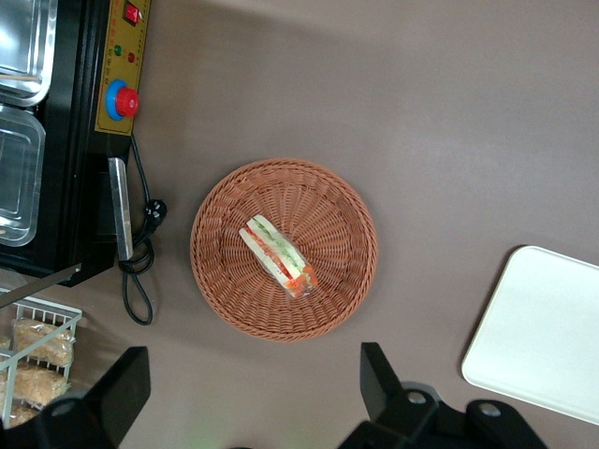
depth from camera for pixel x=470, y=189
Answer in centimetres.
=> 58.9 centimetres.
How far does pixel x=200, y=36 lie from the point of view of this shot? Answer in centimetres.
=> 57.0 centimetres.
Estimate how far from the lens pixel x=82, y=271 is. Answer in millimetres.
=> 543 millimetres.
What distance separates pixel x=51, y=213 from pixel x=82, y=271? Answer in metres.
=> 0.100 metres.
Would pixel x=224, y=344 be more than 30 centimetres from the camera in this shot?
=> Yes.
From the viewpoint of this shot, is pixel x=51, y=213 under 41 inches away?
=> Yes.
